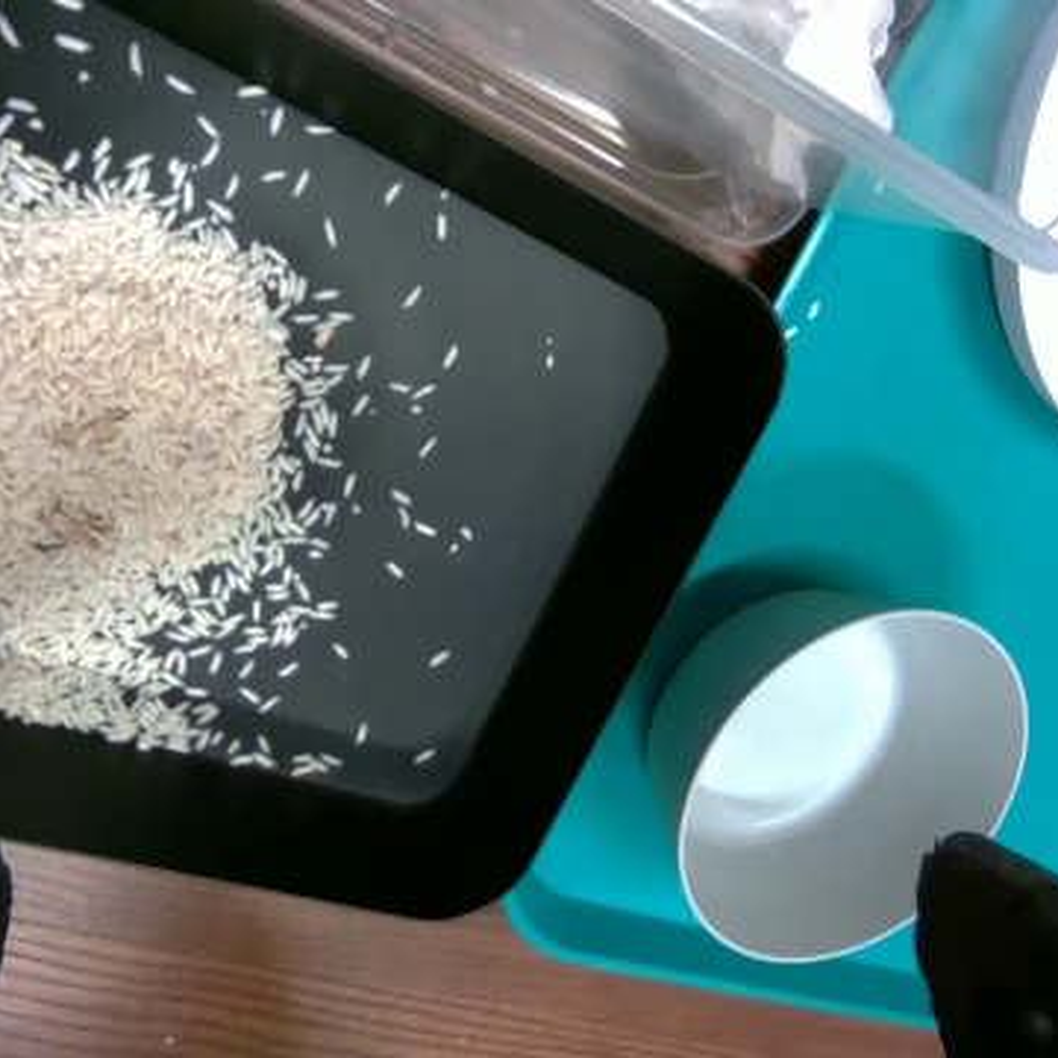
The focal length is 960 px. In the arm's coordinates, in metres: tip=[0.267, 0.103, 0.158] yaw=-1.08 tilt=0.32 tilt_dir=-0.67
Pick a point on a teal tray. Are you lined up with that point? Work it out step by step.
Teal tray: at (924, 498)
Spot straight below the gripper: (275, 460)
Offset right in the image ~ 0.210 m
Offset up in the image ~ -0.027 m
Image right, in the arm's axes = (cos(yaw), sin(yaw)) = (cos(-1.08), sin(-1.08)) = (0.471, -0.882)
Image up, in the arm's axes = (-sin(yaw), cos(yaw)) = (0.882, 0.471)
Move = offset right * image right + offset up * image up = 0.210 * (0.471, -0.882) + (-0.027) * (0.882, 0.471) = (0.075, -0.198) m
Goal = tip + move = (0.267, 0.103) + (0.075, -0.198) = (0.342, -0.095) m
Length of the move = sqrt(0.075**2 + (-0.198)**2) = 0.212 m
Lined up (within 0.02 m)? 0.212 >= 0.02, so no
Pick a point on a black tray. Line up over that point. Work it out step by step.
Black tray: at (598, 442)
Spot straight below the gripper: (275, 460)
Offset right in the image ~ 0.090 m
Offset up in the image ~ -0.001 m
Image right, in the arm's axes = (cos(yaw), sin(yaw)) = (cos(-1.08), sin(-1.08)) = (0.471, -0.882)
Image up, in the arm's axes = (-sin(yaw), cos(yaw)) = (0.882, 0.471)
Move = offset right * image right + offset up * image up = 0.090 * (0.471, -0.882) + (-0.001) * (0.882, 0.471) = (0.042, -0.080) m
Goal = tip + move = (0.267, 0.103) + (0.042, -0.080) = (0.309, 0.023) m
Length of the move = sqrt(0.042**2 + (-0.080)**2) = 0.090 m
Lined up to begin with (within 0.02 m)? 0.090 >= 0.02, so no
